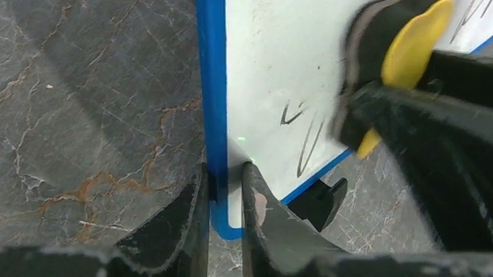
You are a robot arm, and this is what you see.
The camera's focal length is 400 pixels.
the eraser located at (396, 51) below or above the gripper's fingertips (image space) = above
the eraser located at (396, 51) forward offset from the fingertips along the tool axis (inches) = 0.9
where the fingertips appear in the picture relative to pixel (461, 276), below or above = above
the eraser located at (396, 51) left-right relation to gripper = right
